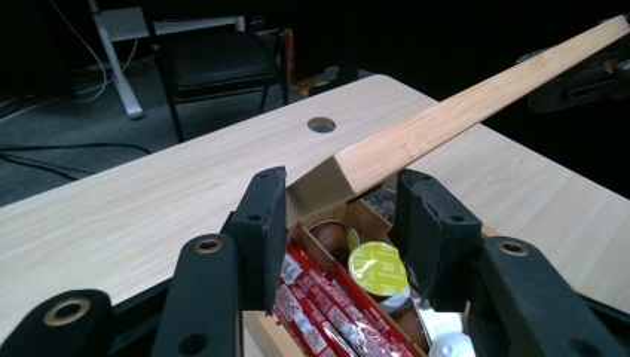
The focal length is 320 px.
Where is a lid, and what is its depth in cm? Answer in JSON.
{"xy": [375, 264], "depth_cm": 27.6}
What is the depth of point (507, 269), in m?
0.061
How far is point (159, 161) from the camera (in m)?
0.466
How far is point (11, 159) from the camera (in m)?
1.316
